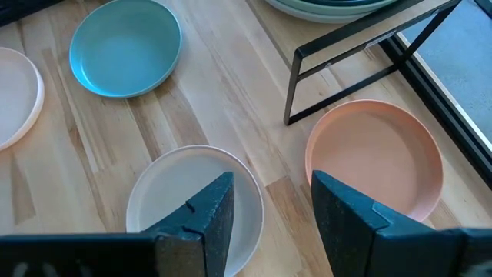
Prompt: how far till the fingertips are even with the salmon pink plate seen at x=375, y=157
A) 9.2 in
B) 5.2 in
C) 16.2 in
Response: A

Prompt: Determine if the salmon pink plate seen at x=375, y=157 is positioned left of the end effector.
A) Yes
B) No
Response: B

